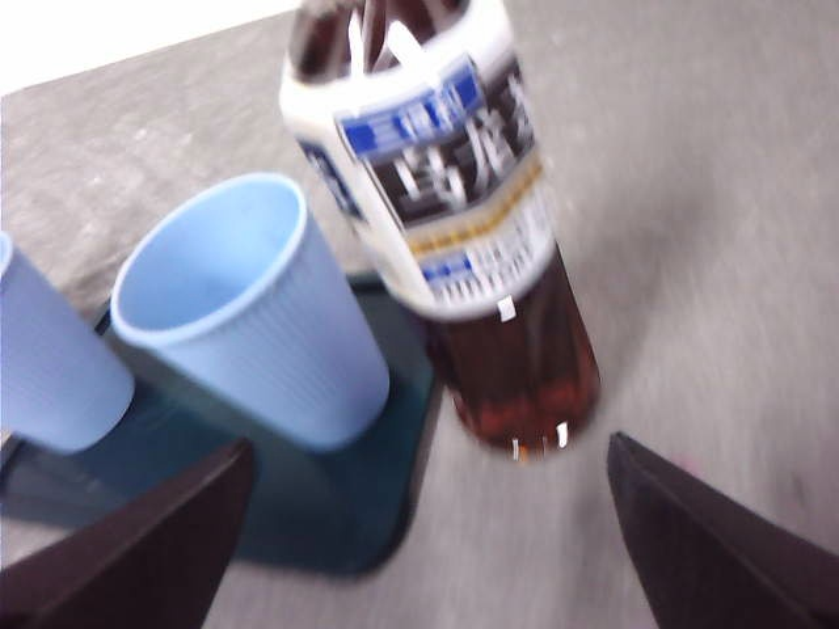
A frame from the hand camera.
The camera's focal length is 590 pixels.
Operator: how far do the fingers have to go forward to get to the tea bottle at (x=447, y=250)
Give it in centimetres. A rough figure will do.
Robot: Approximately 4cm
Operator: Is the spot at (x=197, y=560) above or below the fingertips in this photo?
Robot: Below
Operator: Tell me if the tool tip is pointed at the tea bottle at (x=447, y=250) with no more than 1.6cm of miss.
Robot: No
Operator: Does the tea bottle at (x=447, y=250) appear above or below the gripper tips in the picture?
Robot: Above
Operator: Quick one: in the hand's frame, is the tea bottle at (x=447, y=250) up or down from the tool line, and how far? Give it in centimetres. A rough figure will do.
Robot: Up 3cm
